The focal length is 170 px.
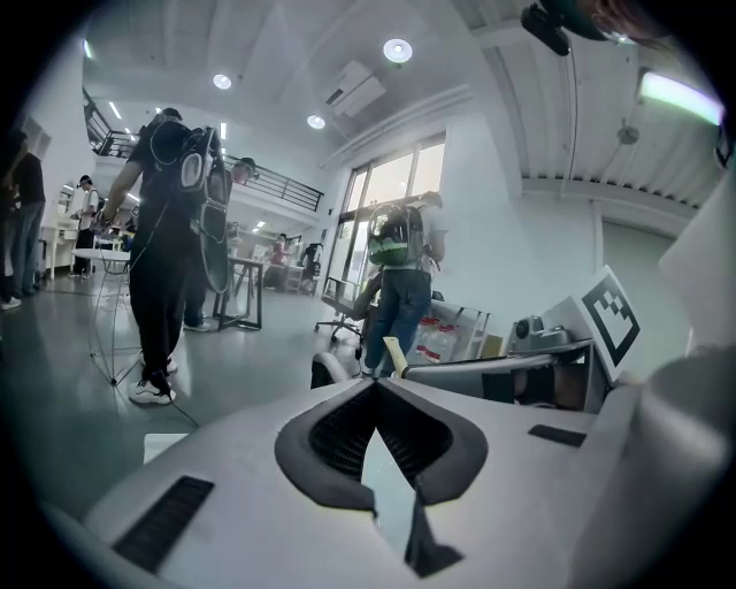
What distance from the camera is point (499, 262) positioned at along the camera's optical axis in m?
1.94

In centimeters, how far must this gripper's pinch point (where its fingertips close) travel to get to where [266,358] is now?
150.3

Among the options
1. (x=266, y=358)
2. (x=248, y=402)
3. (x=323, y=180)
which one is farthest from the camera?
(x=323, y=180)

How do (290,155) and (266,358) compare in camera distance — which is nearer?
(266,358)

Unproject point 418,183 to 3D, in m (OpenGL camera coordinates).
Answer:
(1.016, 2.403, -3.378)

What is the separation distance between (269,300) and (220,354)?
7.325 ft

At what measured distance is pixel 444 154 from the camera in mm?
2573

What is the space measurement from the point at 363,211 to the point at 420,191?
1672mm

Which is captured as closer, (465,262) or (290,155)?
(465,262)

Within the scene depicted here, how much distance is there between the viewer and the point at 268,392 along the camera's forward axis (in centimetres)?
88.4

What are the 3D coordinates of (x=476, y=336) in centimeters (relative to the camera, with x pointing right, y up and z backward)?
(115.5, -48.2, -171.4)

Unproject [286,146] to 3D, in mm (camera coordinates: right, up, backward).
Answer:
(-2757, 4770, -4326)

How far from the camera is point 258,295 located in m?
1.68

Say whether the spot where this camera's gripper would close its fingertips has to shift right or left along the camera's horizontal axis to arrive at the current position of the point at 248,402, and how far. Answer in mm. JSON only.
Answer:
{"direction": "left", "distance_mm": 687}

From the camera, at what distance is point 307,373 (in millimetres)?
1226

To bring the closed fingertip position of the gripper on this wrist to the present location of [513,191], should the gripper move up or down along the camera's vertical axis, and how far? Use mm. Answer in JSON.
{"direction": "up", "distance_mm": 1356}

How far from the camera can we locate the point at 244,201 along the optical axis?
13.328ft

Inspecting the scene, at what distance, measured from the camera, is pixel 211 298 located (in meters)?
2.11

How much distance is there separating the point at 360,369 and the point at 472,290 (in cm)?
177.4

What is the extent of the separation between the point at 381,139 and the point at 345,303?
4.53m

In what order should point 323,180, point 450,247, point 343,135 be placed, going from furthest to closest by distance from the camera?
point 323,180, point 343,135, point 450,247

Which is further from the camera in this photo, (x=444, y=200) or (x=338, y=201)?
(x=338, y=201)

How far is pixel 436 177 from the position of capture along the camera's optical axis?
304.5 centimetres

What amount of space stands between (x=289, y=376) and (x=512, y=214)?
9.972 ft

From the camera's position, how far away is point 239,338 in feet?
4.55

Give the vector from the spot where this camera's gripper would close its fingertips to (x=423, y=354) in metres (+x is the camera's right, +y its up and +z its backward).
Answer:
(0.542, -0.603, -1.624)

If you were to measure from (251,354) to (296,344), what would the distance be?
48.8cm
